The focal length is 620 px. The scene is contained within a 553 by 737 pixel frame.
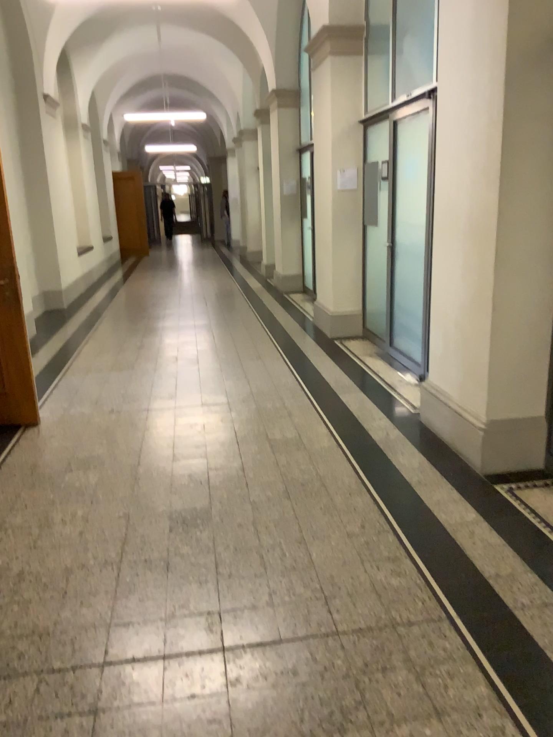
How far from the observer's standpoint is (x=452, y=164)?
3264 millimetres

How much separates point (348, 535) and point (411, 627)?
64cm

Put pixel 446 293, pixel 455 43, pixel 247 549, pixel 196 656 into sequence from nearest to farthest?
1. pixel 196 656
2. pixel 247 549
3. pixel 455 43
4. pixel 446 293

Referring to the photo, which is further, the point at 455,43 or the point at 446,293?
the point at 446,293

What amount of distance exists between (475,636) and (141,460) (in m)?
2.18

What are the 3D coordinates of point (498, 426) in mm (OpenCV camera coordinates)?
(1170, 317, 3277)

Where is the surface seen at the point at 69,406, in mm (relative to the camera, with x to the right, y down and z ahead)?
(-1564, 297, 4633)

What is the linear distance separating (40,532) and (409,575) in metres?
1.70

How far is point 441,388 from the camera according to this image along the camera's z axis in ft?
12.6

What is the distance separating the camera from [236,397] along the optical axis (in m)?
4.70

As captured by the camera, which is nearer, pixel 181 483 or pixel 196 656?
pixel 196 656

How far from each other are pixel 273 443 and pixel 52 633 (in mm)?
1871

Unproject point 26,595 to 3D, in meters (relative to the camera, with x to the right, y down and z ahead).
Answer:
(-1.00, 0.91, 2.45)

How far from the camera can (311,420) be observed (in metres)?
4.22

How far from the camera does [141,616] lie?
2.29 meters

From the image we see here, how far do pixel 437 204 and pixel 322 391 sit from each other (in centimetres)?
185

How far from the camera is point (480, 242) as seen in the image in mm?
3217

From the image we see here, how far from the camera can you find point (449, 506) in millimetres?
3008

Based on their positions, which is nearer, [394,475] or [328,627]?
[328,627]

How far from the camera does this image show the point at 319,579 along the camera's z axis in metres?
2.47

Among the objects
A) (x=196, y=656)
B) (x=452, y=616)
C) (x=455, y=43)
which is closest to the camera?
(x=196, y=656)

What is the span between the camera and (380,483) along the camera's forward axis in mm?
3277

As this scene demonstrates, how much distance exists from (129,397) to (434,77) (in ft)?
9.92
